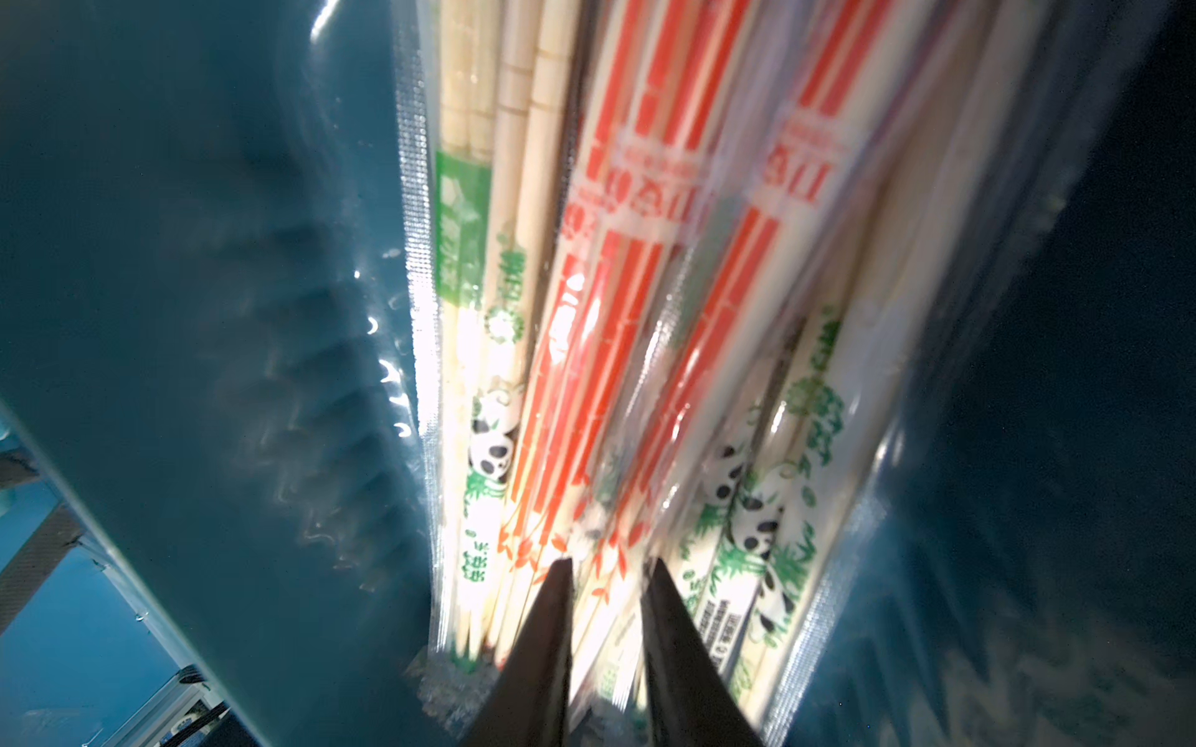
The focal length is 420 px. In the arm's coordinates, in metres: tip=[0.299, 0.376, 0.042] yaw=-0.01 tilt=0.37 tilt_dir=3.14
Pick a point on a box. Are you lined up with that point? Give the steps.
Box: at (194, 324)
Where the gripper would land: (607, 576)
Offset right in the picture: about -0.081 m
Offset up in the picture: about 0.056 m
Picture right, in the arm's axes = (cos(yaw), sin(yaw)) = (cos(-0.01), sin(-0.01)) = (1.000, -0.010)
Picture up, in the arm's axes = (-sin(yaw), cos(yaw)) = (0.010, 1.000)
Move = offset right * picture right + offset up * picture up = -0.081 * (1.000, -0.010) + 0.056 * (0.010, 1.000) = (-0.080, 0.057) m
Target = tip + move = (0.299, 0.376) + (-0.080, 0.057) = (0.219, 0.433) m
Distance to move = sqrt((-0.080)^2 + 0.057^2) = 0.098 m
Lined up (within 0.02 m)? 0.098 >= 0.02, so no
